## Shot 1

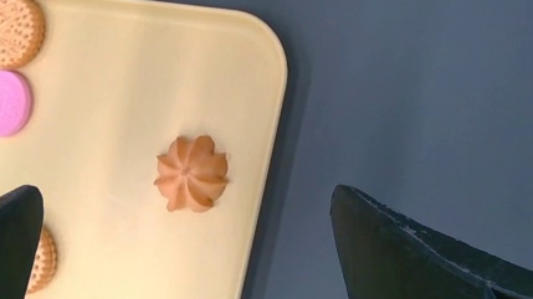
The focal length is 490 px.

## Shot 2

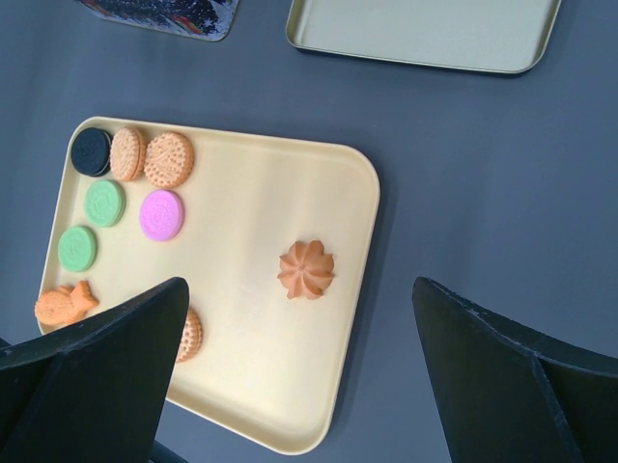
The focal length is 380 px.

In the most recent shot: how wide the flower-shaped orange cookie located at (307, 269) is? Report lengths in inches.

1.5

